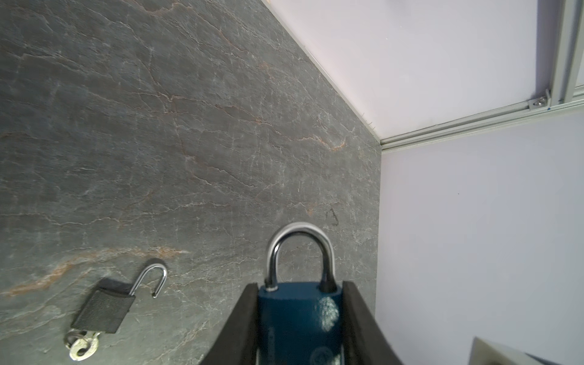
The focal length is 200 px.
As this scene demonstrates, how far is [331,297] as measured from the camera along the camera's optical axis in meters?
0.081

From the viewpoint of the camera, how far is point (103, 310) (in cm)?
17.4

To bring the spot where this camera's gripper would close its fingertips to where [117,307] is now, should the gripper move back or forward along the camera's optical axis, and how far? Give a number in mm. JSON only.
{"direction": "forward", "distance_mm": 87}

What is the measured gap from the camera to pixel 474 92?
0.506m

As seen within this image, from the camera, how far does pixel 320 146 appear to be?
1.461 feet

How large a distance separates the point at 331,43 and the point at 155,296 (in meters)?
0.516

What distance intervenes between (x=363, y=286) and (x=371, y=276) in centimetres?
4.7

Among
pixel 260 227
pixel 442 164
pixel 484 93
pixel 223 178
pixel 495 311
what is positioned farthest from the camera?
pixel 442 164

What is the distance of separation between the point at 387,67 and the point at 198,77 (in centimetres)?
42.7

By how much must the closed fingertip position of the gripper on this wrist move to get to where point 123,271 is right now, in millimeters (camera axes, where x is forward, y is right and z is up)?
(101, -164, -31)

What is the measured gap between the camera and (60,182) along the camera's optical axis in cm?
17.3

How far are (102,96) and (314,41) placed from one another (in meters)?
0.400

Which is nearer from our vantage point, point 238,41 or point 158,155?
point 158,155

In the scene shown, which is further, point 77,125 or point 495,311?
point 495,311

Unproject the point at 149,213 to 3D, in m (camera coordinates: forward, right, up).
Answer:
(0.214, -0.154, -0.033)

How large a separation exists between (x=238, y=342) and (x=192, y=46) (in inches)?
12.44

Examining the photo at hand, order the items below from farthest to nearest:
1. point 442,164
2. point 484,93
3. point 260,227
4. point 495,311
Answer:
1. point 442,164
2. point 484,93
3. point 495,311
4. point 260,227

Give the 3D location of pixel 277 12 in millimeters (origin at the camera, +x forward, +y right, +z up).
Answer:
(394, -36, 301)

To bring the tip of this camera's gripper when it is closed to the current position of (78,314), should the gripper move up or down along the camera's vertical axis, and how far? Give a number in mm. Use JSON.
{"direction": "down", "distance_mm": 55}

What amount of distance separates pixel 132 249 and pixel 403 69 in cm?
59.0

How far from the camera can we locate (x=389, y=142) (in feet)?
2.326

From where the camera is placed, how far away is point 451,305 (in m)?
0.475

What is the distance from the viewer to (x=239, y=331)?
66 mm

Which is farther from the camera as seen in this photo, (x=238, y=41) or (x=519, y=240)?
(x=519, y=240)

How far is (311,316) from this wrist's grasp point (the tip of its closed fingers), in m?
0.022

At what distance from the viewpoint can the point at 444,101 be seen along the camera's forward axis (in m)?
0.545

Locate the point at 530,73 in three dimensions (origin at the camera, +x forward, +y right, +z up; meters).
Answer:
(0.443, 0.507, 0.216)
